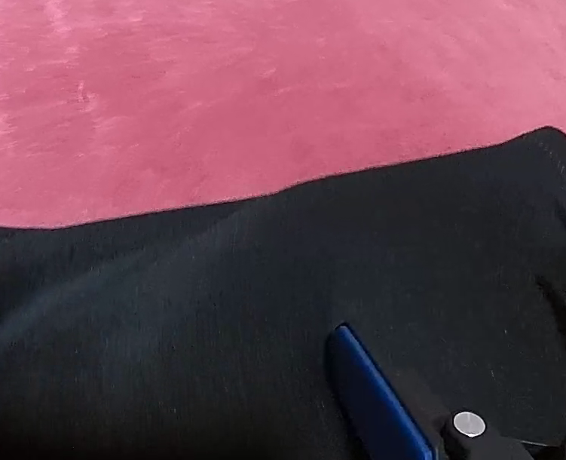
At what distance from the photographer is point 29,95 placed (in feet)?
0.655

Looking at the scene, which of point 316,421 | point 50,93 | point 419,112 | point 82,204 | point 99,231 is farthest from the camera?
point 419,112

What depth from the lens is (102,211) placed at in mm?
172

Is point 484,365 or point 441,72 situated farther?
point 441,72

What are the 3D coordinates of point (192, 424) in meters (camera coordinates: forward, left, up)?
(0.110, 0.021, -0.050)

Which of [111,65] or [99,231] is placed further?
[111,65]

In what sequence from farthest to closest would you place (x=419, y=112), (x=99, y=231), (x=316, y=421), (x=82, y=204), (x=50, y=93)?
(x=419, y=112) → (x=50, y=93) → (x=82, y=204) → (x=99, y=231) → (x=316, y=421)

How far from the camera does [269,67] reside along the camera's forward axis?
0.814 feet

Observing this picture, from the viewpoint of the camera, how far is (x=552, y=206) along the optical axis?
0.619 ft

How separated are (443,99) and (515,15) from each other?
0.250m

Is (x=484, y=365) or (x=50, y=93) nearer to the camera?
(x=484, y=365)

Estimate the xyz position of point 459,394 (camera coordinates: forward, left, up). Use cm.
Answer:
(13.6, -5.9, -5.2)

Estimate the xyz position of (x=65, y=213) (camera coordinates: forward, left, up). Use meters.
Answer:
(0.167, 0.084, 0.006)

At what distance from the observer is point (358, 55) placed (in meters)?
0.276

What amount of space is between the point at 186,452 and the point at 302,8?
11.36 inches

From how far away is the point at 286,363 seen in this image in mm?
122

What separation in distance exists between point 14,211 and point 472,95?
274 millimetres

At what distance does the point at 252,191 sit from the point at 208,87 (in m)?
0.071

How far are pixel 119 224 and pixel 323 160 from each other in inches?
4.09

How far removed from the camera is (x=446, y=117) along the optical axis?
258 millimetres

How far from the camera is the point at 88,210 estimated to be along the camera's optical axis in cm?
17.1

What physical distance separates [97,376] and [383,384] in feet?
0.236

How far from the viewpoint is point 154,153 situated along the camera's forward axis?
19.5 centimetres
